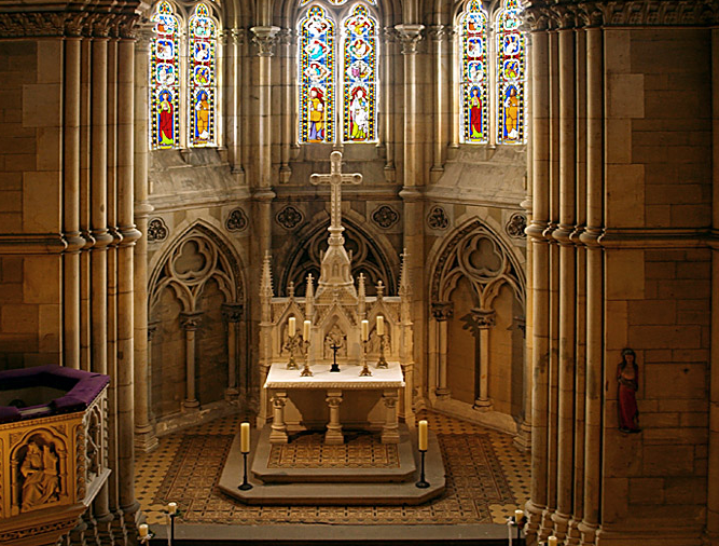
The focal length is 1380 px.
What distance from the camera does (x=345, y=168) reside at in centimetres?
2581

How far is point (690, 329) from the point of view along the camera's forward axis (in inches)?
687

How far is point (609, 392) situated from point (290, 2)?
36.1 ft

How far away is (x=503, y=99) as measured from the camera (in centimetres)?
2497

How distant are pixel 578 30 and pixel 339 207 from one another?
264 inches

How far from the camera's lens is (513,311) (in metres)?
24.4

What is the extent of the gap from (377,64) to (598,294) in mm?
9630

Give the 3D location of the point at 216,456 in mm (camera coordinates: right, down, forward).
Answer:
(-2386, 3059, 22798)

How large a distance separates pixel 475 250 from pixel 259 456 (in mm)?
5822

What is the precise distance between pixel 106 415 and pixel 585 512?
6387 mm

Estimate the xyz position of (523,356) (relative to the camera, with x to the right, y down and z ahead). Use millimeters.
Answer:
(2887, 1473, 24262)

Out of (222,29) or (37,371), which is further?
(222,29)

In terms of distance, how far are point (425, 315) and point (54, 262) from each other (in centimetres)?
951

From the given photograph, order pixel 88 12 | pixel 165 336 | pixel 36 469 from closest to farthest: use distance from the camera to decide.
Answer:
pixel 36 469, pixel 88 12, pixel 165 336

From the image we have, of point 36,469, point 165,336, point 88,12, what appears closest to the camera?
point 36,469

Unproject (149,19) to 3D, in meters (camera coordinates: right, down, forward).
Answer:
(-3.51, -4.22, 22.98)

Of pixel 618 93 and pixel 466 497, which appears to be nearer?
pixel 618 93

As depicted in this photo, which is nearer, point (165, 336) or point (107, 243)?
point (107, 243)

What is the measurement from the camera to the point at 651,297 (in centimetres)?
1745

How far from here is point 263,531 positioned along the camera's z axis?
749 inches

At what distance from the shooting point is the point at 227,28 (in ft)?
82.5

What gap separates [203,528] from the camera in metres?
19.1

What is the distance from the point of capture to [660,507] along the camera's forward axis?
58.3 feet
